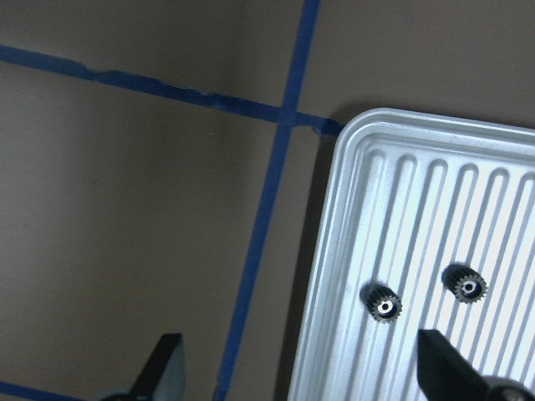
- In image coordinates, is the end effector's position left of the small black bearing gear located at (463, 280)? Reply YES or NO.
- YES
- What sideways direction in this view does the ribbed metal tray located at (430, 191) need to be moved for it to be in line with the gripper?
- left
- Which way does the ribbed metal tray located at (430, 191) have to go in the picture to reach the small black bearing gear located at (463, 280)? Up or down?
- down
